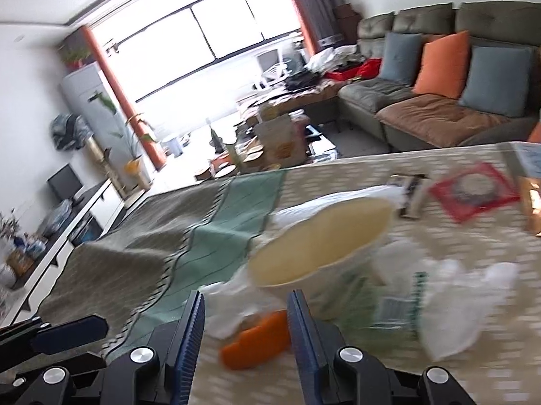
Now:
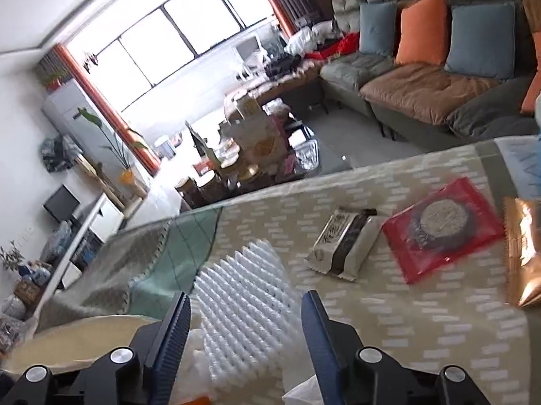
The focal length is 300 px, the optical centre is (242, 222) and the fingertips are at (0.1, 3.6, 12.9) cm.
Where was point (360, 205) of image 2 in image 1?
[413, 173]
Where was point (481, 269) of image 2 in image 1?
[506, 216]
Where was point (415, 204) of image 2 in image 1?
[455, 176]
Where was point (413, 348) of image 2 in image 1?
[470, 259]
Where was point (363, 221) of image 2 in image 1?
[418, 181]
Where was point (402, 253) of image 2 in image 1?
[449, 204]
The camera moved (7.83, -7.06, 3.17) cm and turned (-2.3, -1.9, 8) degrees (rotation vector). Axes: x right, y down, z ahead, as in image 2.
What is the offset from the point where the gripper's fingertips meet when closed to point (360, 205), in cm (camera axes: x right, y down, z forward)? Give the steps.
Match in image 1: (413, 173)
Lens distortion: too large to triangulate
Depth ≈ 22.7 cm
Right of the camera ≈ 9.4 cm
Down from the camera ≈ -1.3 cm
From the fingertips = (right, down, depth) - fingertips = (9.4, -1.3, 22.7) - (0.1, 3.6, 12.9) = (9.3, -4.9, 9.8) cm
If I closed now, would that point be between the fingertips? no
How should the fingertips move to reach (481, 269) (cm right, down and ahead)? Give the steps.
Match in image 1: (506, 216)
Lens distortion: too large to triangulate
Depth ≈ 13.3 cm
Right of the camera ≈ 14.1 cm
Down from the camera ≈ 2.8 cm
From the fingertips = (right, down, depth) - fingertips = (14.1, 2.8, 13.3) - (0.1, 3.6, 12.9) = (14.0, -0.8, 0.4) cm
If I closed now, would that point be between the fingertips? no
